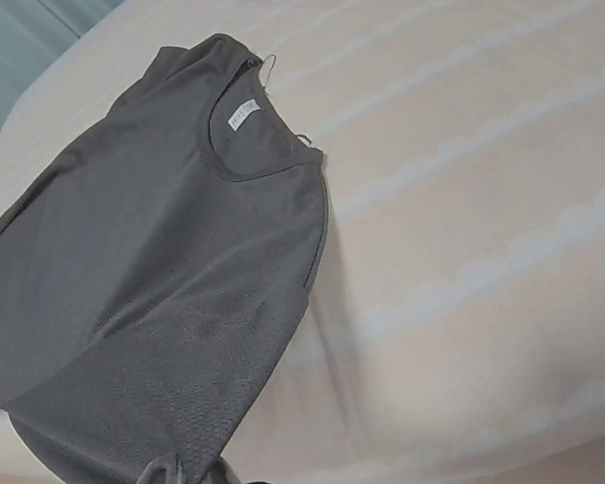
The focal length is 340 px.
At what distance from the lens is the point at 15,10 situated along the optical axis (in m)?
1.050

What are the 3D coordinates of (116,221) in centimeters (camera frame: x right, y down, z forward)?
(-17.0, -2.3, 28.5)

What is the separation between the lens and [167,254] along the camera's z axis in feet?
0.752

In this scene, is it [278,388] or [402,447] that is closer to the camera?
[402,447]

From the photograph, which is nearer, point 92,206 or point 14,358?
point 14,358

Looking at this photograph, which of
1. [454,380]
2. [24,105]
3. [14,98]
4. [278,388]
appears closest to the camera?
[454,380]

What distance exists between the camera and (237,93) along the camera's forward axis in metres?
0.320

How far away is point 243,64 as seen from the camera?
0.337 m

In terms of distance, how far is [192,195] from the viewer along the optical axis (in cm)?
25.0

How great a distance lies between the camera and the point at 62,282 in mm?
272

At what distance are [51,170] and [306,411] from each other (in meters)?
0.489

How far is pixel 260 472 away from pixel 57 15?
1890mm

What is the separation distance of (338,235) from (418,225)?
0.151ft

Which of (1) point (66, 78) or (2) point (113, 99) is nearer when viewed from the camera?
(2) point (113, 99)

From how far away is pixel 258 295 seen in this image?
0.613 feet

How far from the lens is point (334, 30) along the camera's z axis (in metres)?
0.324

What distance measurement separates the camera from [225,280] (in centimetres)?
20.1

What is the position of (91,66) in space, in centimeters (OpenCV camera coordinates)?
(-47.6, -45.0, 68.2)

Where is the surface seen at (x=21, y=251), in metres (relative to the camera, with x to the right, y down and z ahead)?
(-0.365, 0.004, 0.348)

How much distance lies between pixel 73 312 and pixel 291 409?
0.204 m

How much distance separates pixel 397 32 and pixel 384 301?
9.46 inches

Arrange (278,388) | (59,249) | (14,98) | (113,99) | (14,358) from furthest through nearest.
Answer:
(14,98) > (113,99) > (59,249) > (14,358) > (278,388)

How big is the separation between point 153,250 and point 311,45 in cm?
25.1
